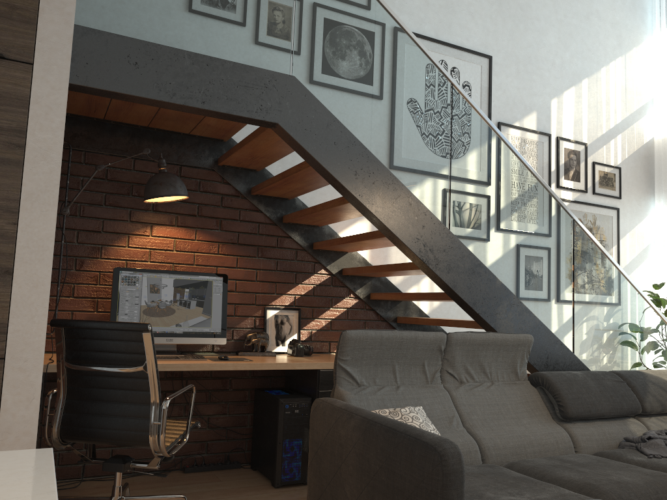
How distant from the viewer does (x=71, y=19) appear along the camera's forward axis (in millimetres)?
2361

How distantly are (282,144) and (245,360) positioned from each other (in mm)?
1320

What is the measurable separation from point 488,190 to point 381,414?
5.36 feet

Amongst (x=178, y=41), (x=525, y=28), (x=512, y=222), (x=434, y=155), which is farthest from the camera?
(x=525, y=28)

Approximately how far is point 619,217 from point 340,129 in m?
3.98

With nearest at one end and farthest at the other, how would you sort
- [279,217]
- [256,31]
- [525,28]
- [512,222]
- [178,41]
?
[178,41]
[256,31]
[512,222]
[279,217]
[525,28]

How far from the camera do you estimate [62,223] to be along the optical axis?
3.25 m

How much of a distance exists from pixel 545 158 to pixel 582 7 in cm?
173

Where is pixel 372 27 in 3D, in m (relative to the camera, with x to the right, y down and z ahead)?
(0.22, -1.26, 3.28)

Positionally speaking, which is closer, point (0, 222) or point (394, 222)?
point (0, 222)

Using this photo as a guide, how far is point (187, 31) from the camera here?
2787mm

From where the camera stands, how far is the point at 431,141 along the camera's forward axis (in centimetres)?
341

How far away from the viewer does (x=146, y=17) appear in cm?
270

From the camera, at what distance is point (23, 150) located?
225cm

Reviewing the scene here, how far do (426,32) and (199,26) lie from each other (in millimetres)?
2660

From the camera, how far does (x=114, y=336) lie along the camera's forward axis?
2.54 meters

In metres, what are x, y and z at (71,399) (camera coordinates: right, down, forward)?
(-1.19, 0.68, 2.63)

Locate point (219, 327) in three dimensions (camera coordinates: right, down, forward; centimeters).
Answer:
(-74, 50, 374)

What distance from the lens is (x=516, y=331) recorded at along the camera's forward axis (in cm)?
355

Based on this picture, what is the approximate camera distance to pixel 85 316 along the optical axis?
11.7 ft

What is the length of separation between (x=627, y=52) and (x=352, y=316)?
4319 millimetres

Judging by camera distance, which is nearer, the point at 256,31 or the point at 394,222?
the point at 256,31

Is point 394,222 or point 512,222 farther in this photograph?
point 512,222
